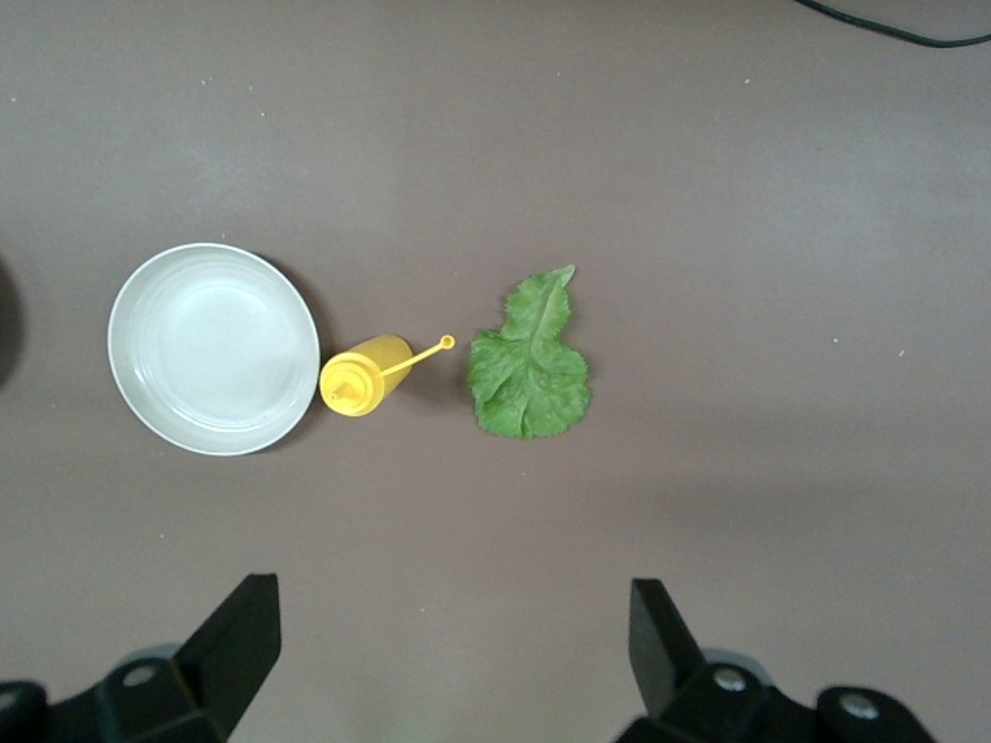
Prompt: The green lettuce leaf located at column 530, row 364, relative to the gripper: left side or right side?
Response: Right.

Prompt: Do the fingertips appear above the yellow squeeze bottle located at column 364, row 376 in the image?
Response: No.

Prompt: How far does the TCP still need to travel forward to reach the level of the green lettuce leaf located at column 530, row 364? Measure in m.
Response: ~0.396 meters.

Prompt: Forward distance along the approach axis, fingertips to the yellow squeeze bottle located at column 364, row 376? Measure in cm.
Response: ~26.4 centimeters.

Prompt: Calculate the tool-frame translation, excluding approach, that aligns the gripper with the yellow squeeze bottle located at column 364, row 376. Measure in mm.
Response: 81 millimeters to the left, 28 millimeters up.

